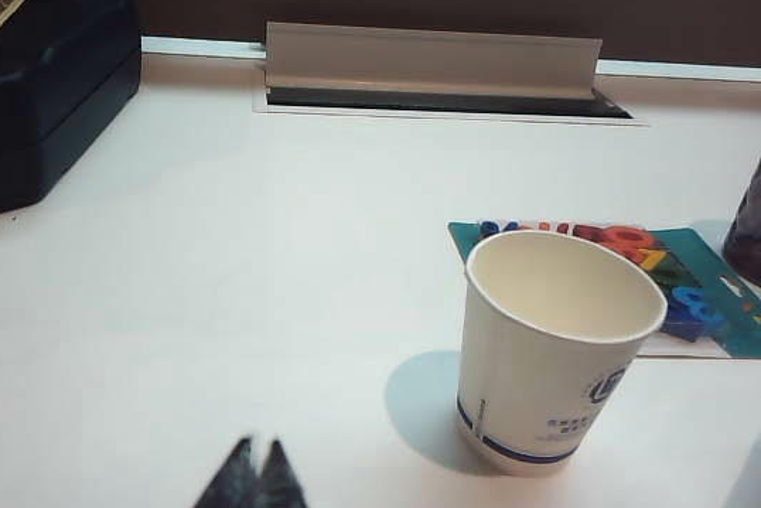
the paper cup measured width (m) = 0.070
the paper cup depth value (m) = 0.229
